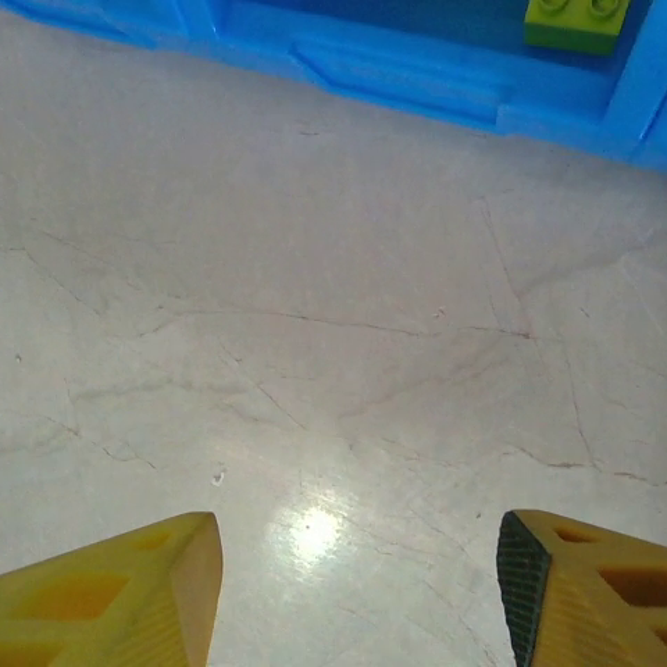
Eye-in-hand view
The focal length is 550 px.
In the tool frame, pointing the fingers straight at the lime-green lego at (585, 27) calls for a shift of 0.08 meters right and 0.09 meters up.
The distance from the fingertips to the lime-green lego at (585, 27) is 0.18 meters.
